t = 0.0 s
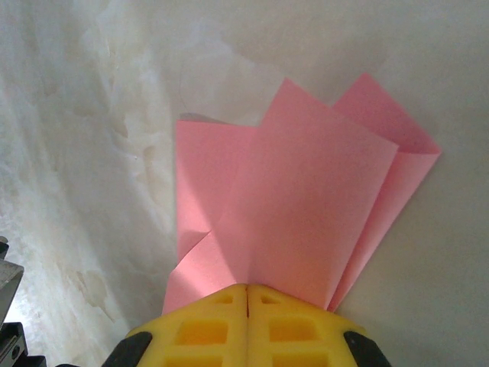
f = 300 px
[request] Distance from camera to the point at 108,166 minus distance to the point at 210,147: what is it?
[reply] Around 4.5 cm deeper.
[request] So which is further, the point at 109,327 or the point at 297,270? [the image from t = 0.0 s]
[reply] The point at 109,327, by depth.
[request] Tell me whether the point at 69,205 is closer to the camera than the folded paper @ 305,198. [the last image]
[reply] no
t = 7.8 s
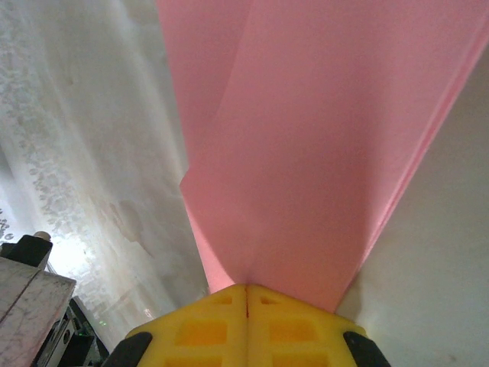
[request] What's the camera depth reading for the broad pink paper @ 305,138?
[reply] About 5.9 cm.
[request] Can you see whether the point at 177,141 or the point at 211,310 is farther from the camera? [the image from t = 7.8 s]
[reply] It would be the point at 177,141.
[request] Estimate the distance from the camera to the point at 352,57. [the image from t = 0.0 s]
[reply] About 6.2 cm from the camera.
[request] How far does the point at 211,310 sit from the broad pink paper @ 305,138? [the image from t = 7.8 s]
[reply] Around 4.7 cm.
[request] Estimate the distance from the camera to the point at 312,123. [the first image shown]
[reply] The point at 312,123 sits about 6.9 cm away.
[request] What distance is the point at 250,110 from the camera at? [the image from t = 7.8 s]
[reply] About 6.7 cm.
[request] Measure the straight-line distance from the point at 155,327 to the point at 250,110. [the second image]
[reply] Around 5.2 cm, point to point.
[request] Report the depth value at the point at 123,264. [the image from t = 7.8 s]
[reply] 19.3 cm or so.
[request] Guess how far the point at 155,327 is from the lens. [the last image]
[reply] I'd say 6.6 cm.
